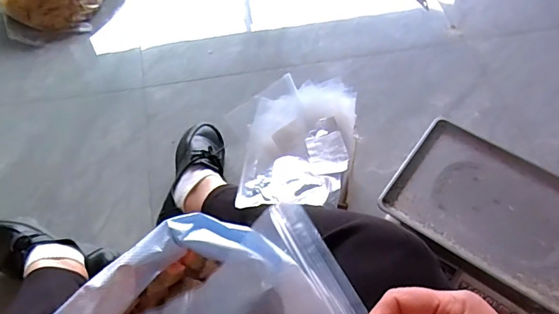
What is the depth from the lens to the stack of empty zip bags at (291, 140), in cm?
71.5
